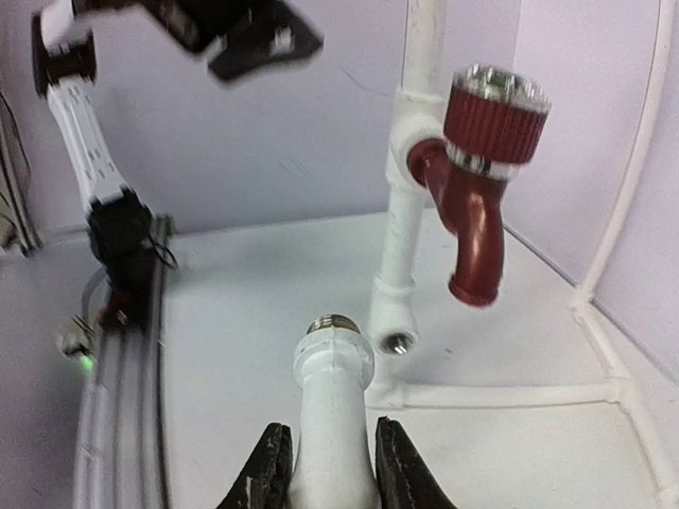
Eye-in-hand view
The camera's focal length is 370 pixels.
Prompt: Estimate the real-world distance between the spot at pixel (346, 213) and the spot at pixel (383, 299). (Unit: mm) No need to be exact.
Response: Around 521 mm.

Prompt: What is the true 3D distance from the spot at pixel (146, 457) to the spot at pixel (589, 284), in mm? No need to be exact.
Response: It comes to 647 mm.

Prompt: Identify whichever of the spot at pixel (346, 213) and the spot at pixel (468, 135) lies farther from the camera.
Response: The spot at pixel (346, 213) is more distant.

